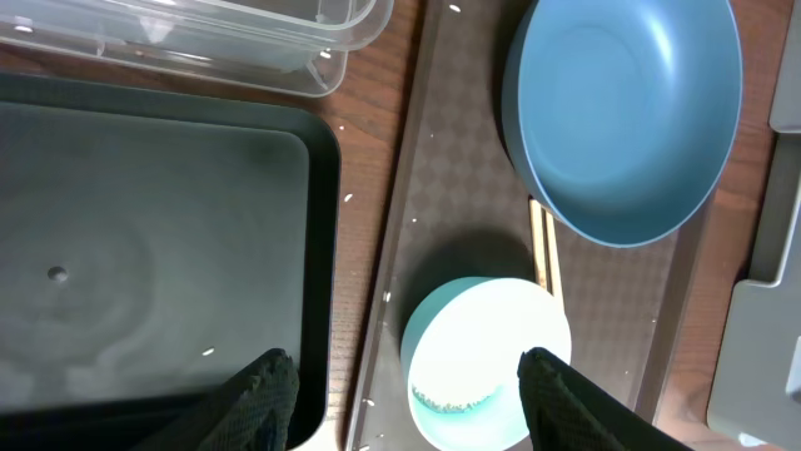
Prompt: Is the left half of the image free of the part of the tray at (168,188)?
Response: No.

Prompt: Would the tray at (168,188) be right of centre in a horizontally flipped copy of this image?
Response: Yes.

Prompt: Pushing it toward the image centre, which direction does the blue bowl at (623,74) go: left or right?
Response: Left.

